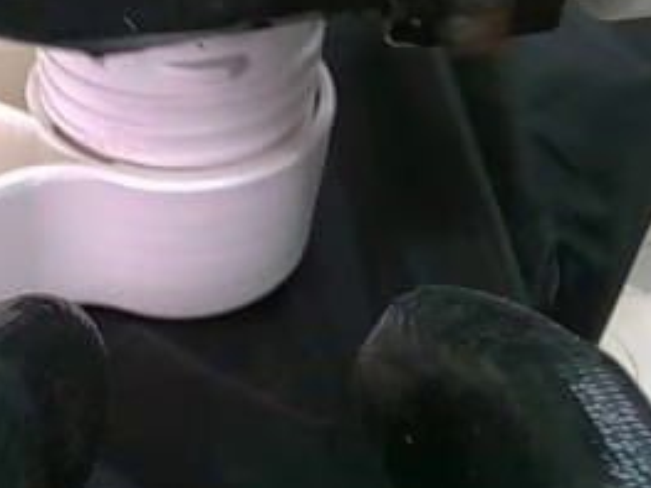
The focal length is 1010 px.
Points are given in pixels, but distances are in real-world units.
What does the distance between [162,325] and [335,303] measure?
2.6 cm

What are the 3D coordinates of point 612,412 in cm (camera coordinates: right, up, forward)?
(1.8, -1.1, 6.9)

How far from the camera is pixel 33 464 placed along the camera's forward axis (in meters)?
0.073

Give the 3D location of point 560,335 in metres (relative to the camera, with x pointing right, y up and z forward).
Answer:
(0.017, -0.007, 0.080)

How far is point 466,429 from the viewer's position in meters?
0.078

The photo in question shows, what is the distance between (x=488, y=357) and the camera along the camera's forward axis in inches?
3.07

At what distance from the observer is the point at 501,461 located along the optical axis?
0.237 ft

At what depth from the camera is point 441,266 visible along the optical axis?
0.509ft

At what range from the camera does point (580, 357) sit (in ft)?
0.248

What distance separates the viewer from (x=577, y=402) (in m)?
0.071

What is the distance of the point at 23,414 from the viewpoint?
0.075 meters

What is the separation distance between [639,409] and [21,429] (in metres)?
0.043

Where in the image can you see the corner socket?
(184, 189)
